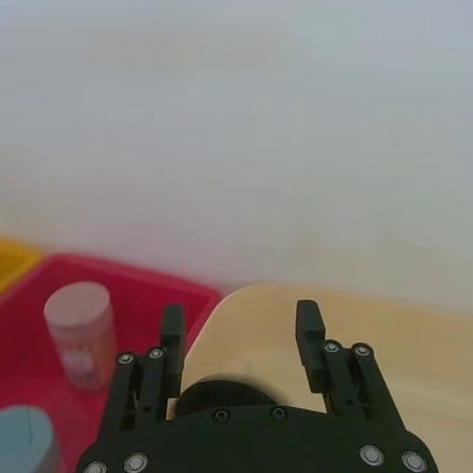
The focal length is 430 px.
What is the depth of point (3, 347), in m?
0.35
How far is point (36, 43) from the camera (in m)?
0.32
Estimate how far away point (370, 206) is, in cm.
31.0
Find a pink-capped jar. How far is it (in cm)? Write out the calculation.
Position in the image: (79, 308)
Edges: (74, 283), (89, 389)
Size in pixels = √((89 − 74)² + (389 − 283)²) = 107 px
Actual size ≈ 8.8 cm
Distance from the camera = focal length × actual size / size in pixels = 430 × 8.8 / 107 = 35.4 cm
